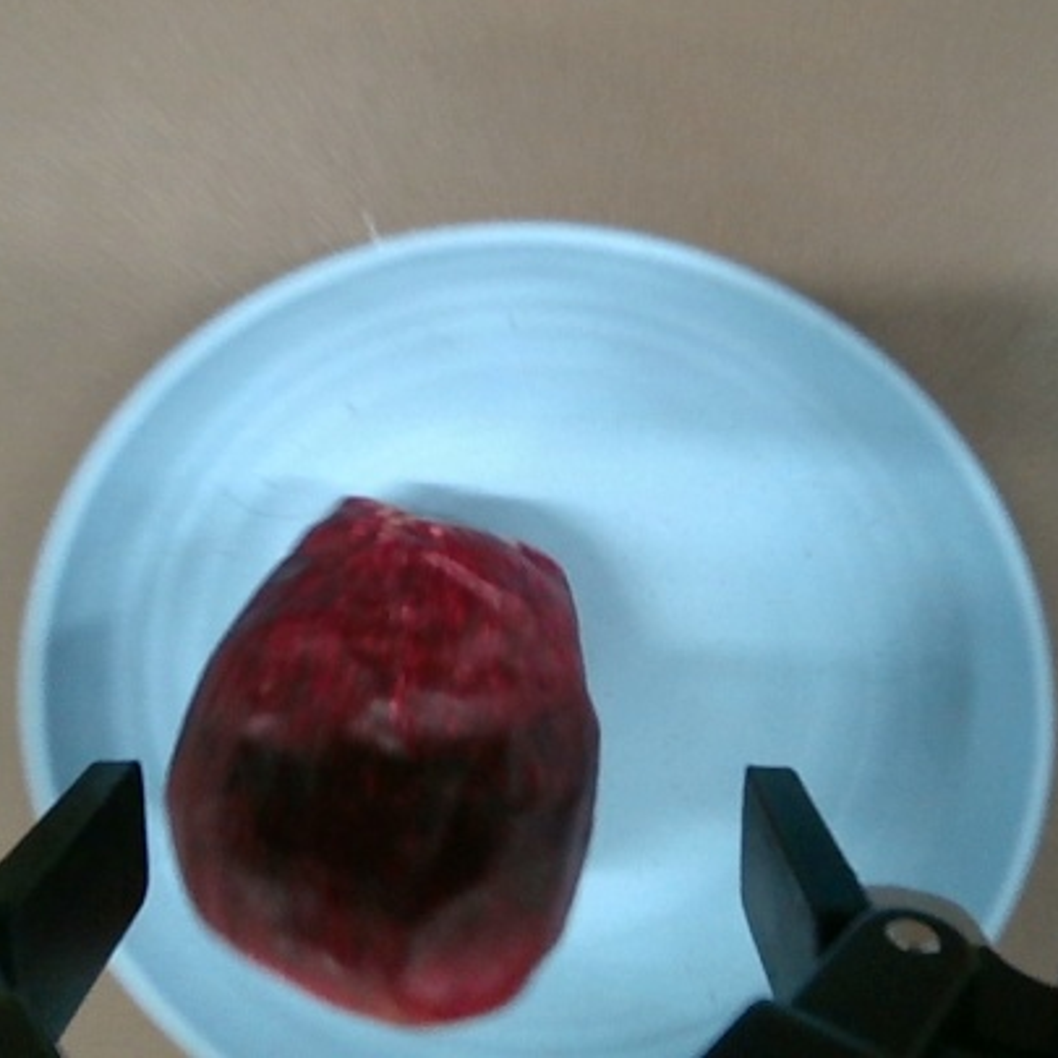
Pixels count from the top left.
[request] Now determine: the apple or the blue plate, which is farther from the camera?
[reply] blue plate
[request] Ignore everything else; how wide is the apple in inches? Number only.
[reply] 2.5
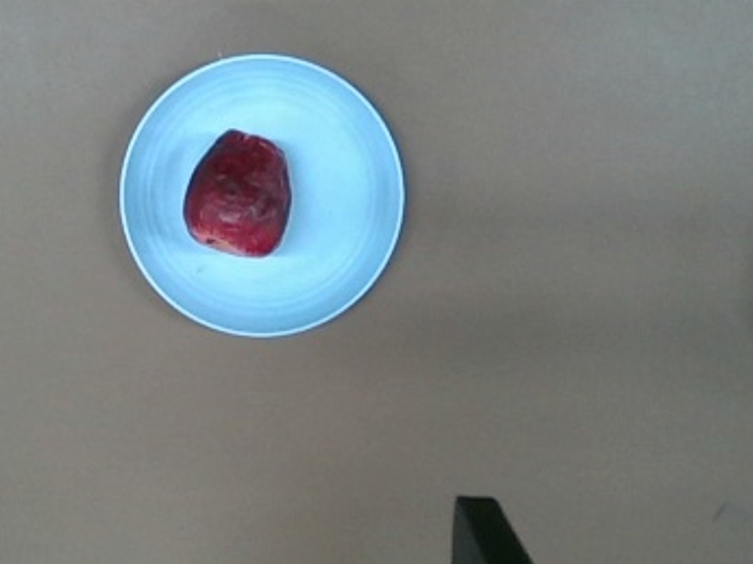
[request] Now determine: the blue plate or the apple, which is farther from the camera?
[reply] blue plate
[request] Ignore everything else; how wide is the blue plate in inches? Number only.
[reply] 7.8
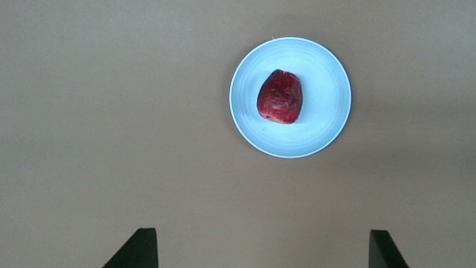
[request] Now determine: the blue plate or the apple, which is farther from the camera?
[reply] blue plate
